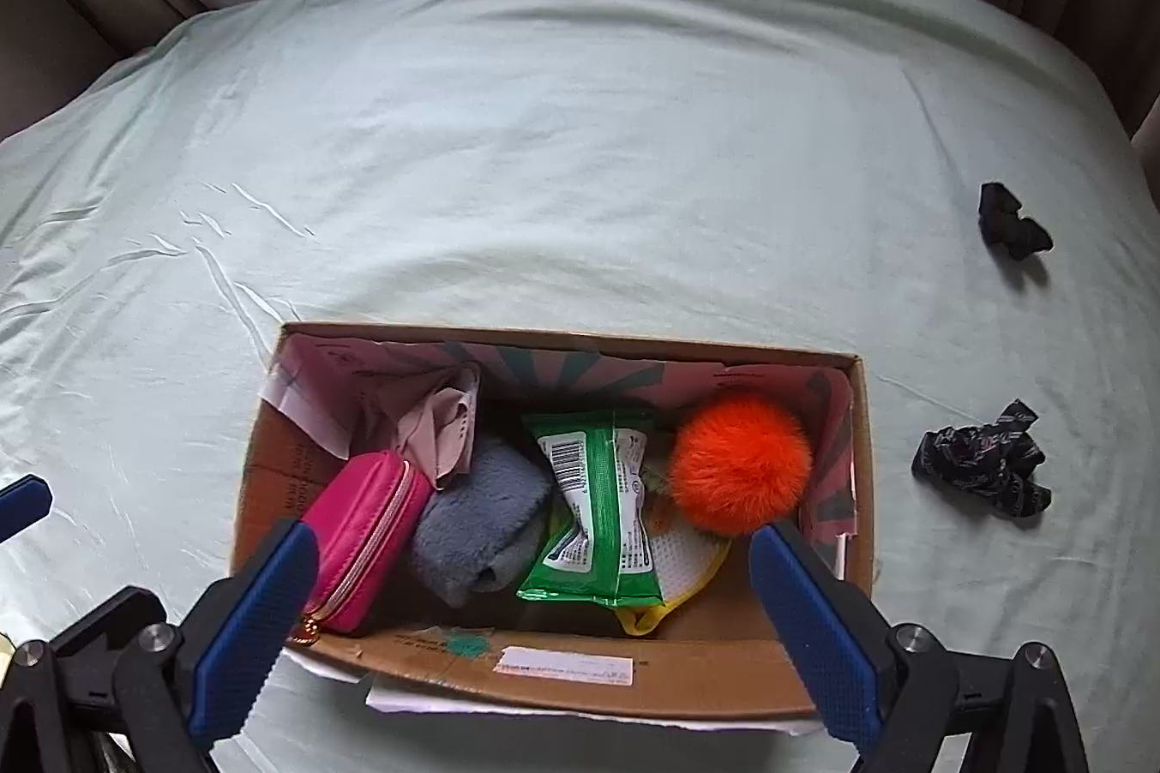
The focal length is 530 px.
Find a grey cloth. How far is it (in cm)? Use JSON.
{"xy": [478, 533], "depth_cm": 24.8}
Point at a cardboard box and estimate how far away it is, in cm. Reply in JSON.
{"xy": [717, 661], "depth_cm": 22.5}
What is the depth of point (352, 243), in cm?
40.8
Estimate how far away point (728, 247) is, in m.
0.342
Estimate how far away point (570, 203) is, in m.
0.379
